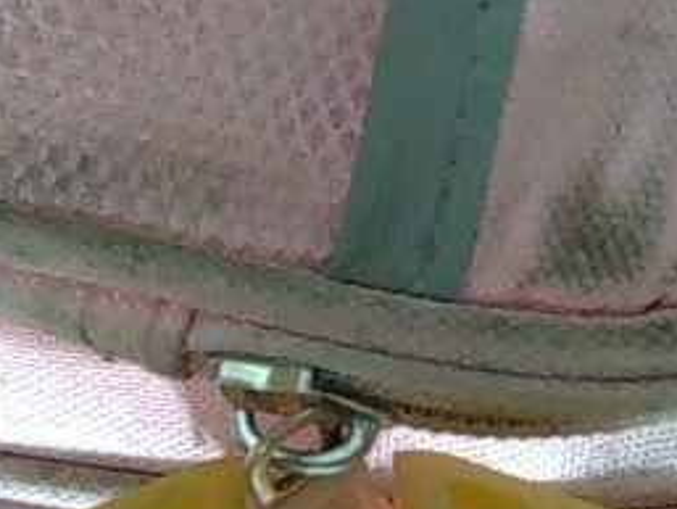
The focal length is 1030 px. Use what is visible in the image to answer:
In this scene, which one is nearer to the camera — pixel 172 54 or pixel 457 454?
pixel 172 54

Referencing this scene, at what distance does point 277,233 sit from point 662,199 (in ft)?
0.099

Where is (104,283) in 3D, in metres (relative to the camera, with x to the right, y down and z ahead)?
(-0.018, 0.002, 0.079)

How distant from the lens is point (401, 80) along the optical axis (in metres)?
0.078

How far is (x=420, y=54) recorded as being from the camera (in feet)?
0.253

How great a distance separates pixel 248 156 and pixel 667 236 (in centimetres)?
3.3

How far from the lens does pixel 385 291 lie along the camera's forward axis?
79 millimetres

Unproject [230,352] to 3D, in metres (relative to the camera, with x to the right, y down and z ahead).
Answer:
(-0.008, 0.007, 0.079)

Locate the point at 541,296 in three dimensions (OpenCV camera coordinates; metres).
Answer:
(0.016, 0.003, 0.081)

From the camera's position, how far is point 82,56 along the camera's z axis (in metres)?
0.077

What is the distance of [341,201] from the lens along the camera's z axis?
0.079m

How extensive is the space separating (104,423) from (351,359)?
31 millimetres

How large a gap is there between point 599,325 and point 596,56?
21mm

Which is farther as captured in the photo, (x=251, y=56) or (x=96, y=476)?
(x=96, y=476)

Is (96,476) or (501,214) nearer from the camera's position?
(501,214)

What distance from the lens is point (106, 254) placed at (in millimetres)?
78

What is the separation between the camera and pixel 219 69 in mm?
77

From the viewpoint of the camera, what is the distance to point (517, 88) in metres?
0.079

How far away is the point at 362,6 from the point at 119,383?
4.3 cm

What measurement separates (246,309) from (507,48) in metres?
0.028

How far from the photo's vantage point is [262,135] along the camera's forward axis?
0.078 metres
